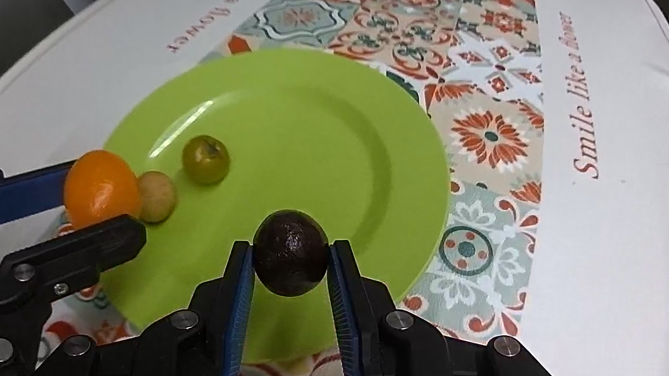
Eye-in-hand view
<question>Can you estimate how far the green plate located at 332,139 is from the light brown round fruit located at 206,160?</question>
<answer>Somewhere around 8.1 cm.</answer>
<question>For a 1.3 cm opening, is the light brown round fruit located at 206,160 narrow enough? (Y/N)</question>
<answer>N</answer>
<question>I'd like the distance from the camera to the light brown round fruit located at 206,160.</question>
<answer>I'd say 20.6 cm.</answer>
